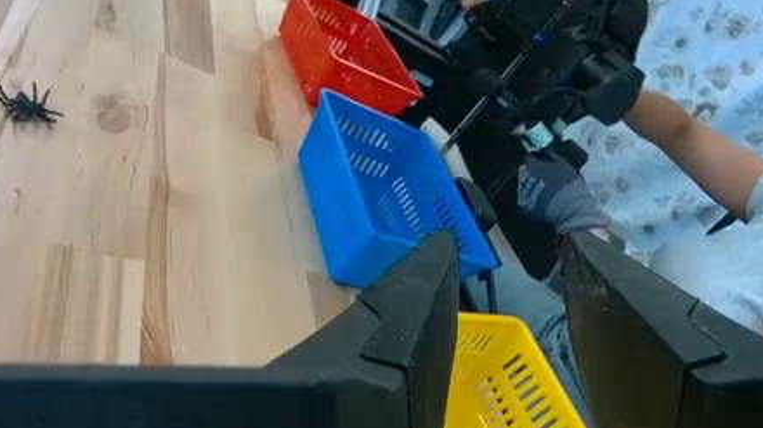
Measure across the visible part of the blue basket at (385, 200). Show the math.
Real size ≈ 11.2 cm
Opposite edges: (310, 207), (446, 170)
Apparent size = √((446 - 310)² + (207 - 170)²) = 141 px
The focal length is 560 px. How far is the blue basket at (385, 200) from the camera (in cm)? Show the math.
Distance = focal length × real size / apparent size = 560 × 11.2 / 141 = 44.5 cm
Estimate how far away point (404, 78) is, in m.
0.596
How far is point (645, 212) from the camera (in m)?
2.056
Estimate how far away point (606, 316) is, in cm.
8.0
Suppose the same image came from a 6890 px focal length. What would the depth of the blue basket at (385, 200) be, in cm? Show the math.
Distance = focal length × real size / apparent size = 6890 × 11.2 / 141 = 547.3 cm
